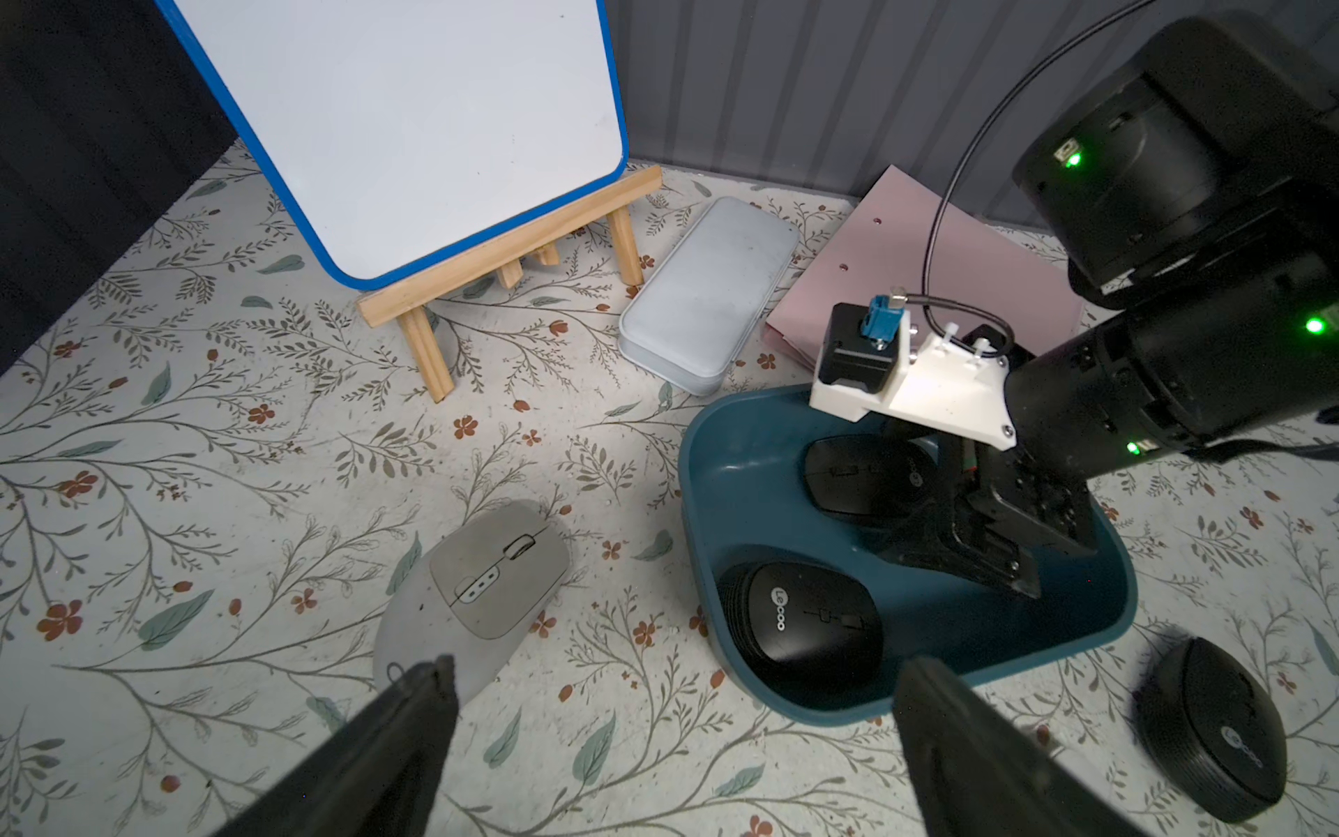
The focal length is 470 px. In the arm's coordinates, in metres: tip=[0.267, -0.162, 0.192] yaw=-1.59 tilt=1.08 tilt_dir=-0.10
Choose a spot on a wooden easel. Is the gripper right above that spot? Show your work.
Wooden easel: at (392, 303)
Spot straight below the gripper: (617, 732)
Gap right in the image ≈ -0.141 m
Gap up in the image ≈ 0.185 m
Image right, in the arm's axes = (cos(yaw), sin(yaw)) = (cos(-1.59), sin(-1.59)) = (-0.019, -1.000)
Image up, in the arm's axes = (-sin(yaw), cos(yaw)) = (1.000, -0.019)
Move = gap right × image right + gap up × image up = -0.141 × (-0.019, -1.000) + 0.185 × (1.000, -0.019) = (0.188, 0.137) m
Goal = tip + move = (0.267, -0.162) + (0.188, 0.137) = (0.455, -0.025) m
Distance to move = √(0.188² + 0.137²) = 0.233 m
Lined up (within 0.02 m)? 0.233 ≥ 0.02, so no
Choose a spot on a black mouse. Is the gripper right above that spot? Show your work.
Black mouse: at (802, 614)
Spot straight below the gripper: (617, 732)
Gap right in the image ≈ 0.094 m
Gap up in the image ≈ 0.049 m
Image right, in the arm's axes = (cos(yaw), sin(yaw)) = (cos(-1.59), sin(-1.59)) = (-0.019, -1.000)
Image up, in the arm's axes = (-sin(yaw), cos(yaw)) = (1.000, -0.019)
Move = gap right × image right + gap up × image up = 0.094 × (-0.019, -1.000) + 0.049 × (1.000, -0.019) = (0.047, -0.095) m
Goal = tip + move = (0.267, -0.162) + (0.047, -0.095) = (0.314, -0.257) m
Distance to move = √(0.047² + (-0.095)²) = 0.106 m
Lined up (within 0.02 m)? 0.106 ≥ 0.02, so no
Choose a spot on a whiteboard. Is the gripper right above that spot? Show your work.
Whiteboard: at (425, 120)
Spot straight below the gripper: (617, 732)
Gap right in the image ≈ -0.126 m
Gap up in the image ≈ 0.256 m
Image right, in the arm's axes = (cos(yaw), sin(yaw)) = (cos(-1.59), sin(-1.59)) = (-0.019, -1.000)
Image up, in the arm's axes = (-sin(yaw), cos(yaw)) = (1.000, -0.019)
Move = gap right × image right + gap up × image up = -0.126 × (-0.019, -1.000) + 0.256 × (1.000, -0.019) = (0.258, 0.121) m
Goal = tip + move = (0.267, -0.162) + (0.258, 0.121) = (0.525, -0.041) m
Distance to move = √(0.258² + 0.121²) = 0.285 m
Lined up (within 0.02 m)? 0.285 ≥ 0.02, so no
